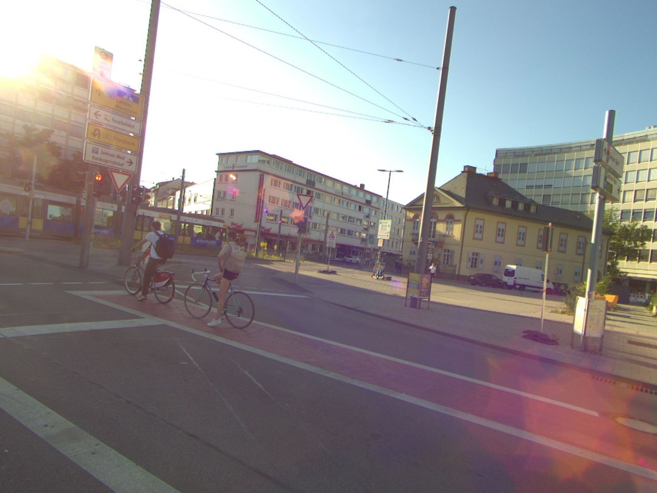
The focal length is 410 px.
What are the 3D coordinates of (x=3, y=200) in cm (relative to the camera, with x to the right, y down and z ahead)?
(-1886, -255, 2356)

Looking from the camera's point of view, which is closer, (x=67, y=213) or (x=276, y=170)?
(x=67, y=213)

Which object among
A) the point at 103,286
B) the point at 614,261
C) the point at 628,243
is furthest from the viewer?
the point at 628,243

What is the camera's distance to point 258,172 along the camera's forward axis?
6573 cm

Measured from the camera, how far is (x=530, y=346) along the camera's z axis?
384 inches

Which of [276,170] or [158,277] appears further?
[276,170]

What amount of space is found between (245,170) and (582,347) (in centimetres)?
6196

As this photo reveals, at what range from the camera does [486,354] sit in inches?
338

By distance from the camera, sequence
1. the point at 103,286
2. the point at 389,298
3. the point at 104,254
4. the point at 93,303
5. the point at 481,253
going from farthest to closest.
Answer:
the point at 481,253, the point at 104,254, the point at 389,298, the point at 103,286, the point at 93,303

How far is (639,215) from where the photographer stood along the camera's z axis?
71.7m

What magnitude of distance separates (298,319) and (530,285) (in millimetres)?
40774

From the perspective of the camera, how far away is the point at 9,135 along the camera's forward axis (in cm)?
4307

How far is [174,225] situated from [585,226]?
5446 cm

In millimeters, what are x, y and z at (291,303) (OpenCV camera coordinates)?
(-1149, 1697, 12543)

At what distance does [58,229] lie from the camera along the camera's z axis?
1062 inches

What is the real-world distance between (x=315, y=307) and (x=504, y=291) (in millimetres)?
31755

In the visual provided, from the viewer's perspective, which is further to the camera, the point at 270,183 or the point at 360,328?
the point at 270,183

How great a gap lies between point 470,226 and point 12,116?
5467 cm

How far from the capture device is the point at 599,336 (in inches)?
394

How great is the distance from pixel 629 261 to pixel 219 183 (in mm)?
70785

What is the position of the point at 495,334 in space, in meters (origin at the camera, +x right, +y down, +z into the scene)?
(4.53, 2.30, 10.93)

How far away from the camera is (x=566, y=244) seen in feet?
185

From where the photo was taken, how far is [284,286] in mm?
17655
